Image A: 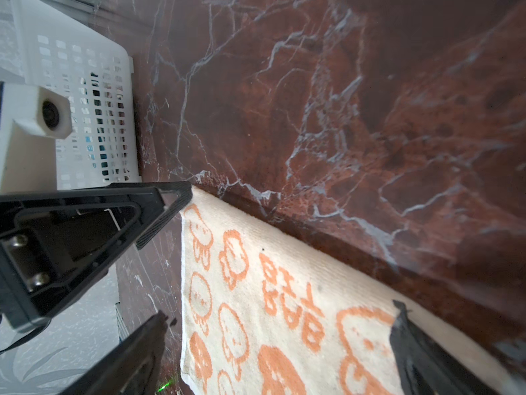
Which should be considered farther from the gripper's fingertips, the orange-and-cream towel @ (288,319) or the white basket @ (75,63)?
the white basket

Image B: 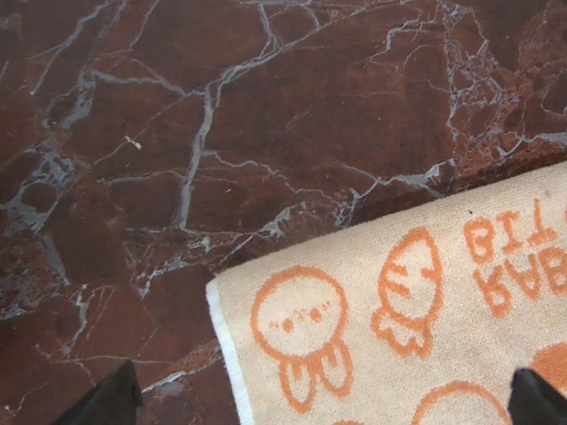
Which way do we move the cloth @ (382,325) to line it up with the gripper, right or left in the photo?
left

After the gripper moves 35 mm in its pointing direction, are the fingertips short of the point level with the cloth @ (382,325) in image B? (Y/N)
Y

